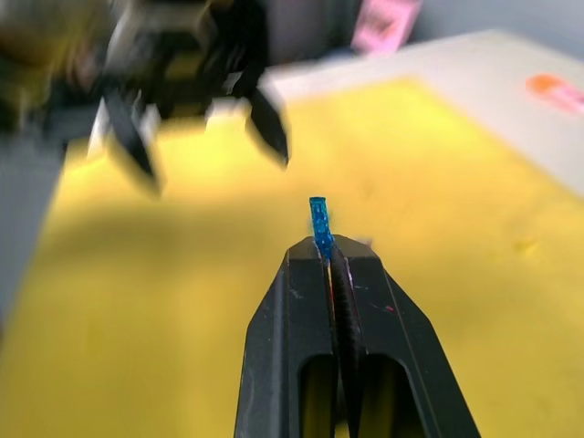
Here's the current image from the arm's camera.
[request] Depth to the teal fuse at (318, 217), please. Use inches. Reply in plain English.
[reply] In this image, the depth of the teal fuse at (318, 217) is roughly 4 inches.
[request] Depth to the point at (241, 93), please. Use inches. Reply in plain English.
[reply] In this image, the depth of the point at (241, 93) is roughly 9 inches.
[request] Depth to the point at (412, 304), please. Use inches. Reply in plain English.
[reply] In this image, the depth of the point at (412, 304) is roughly 3 inches.
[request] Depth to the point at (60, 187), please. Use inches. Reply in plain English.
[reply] In this image, the depth of the point at (60, 187) is roughly 18 inches.
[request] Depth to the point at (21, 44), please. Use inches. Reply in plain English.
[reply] In this image, the depth of the point at (21, 44) is roughly 10 inches.
